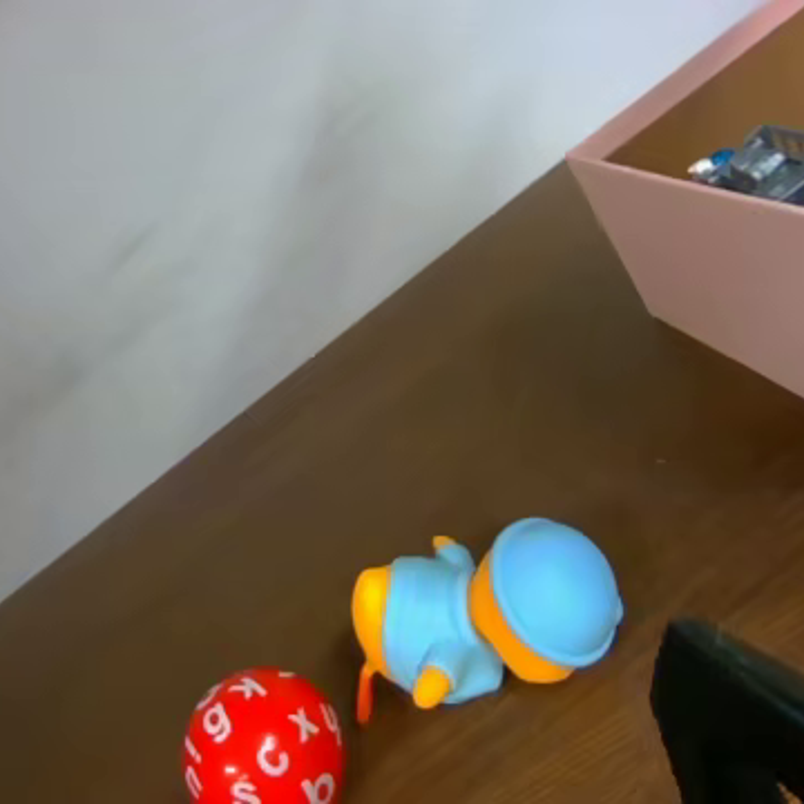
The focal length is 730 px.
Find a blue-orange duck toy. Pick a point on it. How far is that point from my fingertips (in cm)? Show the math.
Where the fingertips would meet: at (309, 660), depth ≈ 9.5 cm
Blue-orange duck toy: at (456, 617), depth ≈ 27.7 cm
Forward = object depth − fingertip depth = 27.7 − 9.5 = 18.2 cm
Right of the fingertips ≈ 5.4 cm
Down from the fingertips ≈ 4.8 cm
Total distance = √(forward² + right² + down²) = √(18.2² + 5.4² + 4.8²) = 19.6 cm
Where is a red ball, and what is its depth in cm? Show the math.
Location: (262, 735)
Opposite edges: (188, 735), (340, 735)
Span in the image = 340 − 188 = 152 px
Physical span ≈ 5.8 cm
Depth = focal length × physical span / span in the image = 730 × 5.8 / 152 = 27.9 cm
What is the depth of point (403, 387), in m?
0.502
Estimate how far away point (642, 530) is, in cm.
29.4
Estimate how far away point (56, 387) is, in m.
0.614
